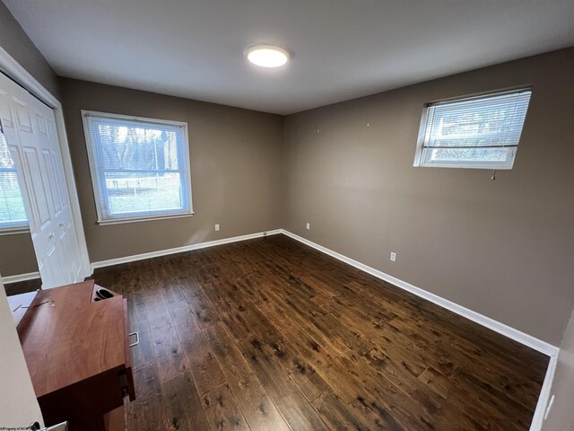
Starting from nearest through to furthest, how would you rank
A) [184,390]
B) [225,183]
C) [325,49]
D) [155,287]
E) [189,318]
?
[184,390], [325,49], [189,318], [155,287], [225,183]

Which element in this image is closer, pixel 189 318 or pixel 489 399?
pixel 489 399

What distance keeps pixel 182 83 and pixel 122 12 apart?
132 cm

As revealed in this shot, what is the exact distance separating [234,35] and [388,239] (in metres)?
2.74

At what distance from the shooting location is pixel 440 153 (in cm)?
256

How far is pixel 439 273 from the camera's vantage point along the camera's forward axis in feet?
8.52

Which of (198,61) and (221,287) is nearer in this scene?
(198,61)

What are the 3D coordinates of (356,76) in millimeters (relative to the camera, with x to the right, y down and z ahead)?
(738, -1470, 2447)

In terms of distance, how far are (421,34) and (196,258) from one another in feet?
12.1

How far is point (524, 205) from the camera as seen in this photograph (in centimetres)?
201

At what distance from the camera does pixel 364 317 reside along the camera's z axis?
7.77 ft

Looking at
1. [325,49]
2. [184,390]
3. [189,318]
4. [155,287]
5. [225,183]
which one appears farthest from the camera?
[225,183]

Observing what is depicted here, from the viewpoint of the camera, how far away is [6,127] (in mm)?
1353

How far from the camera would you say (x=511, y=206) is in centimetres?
207

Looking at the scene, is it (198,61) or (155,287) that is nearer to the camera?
(198,61)

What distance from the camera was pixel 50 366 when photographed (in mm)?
877

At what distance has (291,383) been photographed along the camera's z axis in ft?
5.36

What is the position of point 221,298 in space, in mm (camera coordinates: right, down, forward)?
(-735, 937, 2605)

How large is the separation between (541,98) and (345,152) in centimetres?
199

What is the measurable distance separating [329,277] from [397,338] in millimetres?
1190

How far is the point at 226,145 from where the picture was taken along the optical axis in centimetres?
398

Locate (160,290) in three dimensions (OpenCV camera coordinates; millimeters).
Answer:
(-1493, 887, 2732)

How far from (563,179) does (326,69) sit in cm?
219
